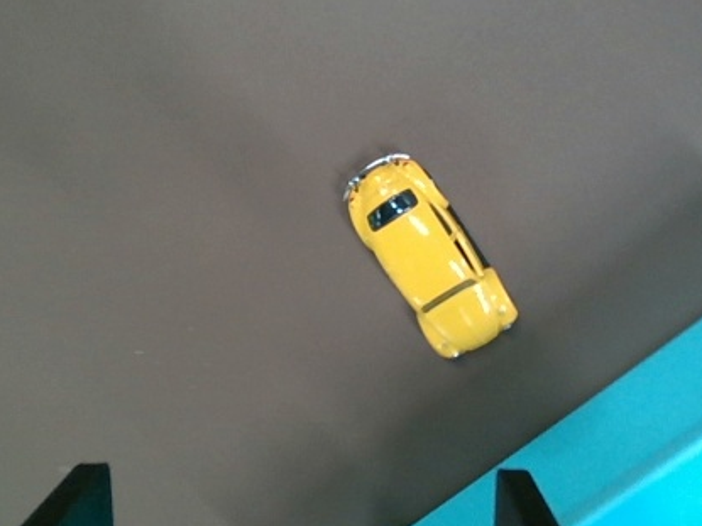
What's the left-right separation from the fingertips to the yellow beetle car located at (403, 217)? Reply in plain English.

To be in line with the yellow beetle car located at (403, 217), the fingertips should slide 37 mm to the right.

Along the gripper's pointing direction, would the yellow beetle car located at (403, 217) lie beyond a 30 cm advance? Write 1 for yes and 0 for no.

0

